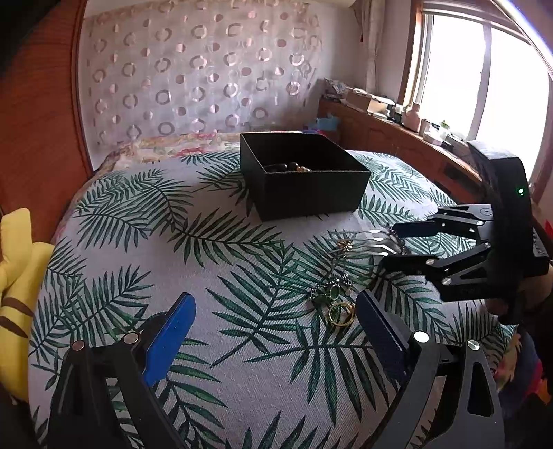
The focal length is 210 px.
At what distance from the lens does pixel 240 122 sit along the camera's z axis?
1.876 metres

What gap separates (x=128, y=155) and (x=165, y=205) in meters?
1.052

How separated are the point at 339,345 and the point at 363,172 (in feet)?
0.578

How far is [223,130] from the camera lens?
6.150 feet

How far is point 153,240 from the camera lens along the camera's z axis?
18.4 cm

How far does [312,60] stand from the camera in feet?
5.180

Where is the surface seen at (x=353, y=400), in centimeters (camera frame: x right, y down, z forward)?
(5.0, 10.8, 10.1)

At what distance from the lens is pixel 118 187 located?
250 millimetres

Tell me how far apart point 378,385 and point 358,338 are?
0.134ft

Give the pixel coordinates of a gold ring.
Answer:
[341,314]

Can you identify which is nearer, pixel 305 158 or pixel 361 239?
pixel 361 239

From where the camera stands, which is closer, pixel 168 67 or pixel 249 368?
pixel 249 368

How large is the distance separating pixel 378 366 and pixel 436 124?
1882 mm

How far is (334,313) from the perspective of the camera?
15.1 cm

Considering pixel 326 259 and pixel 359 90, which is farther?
pixel 359 90

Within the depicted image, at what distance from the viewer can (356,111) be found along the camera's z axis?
5.030 ft

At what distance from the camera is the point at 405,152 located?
3.973 feet

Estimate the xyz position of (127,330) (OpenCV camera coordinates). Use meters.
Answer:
(-0.110, 0.071, 0.117)
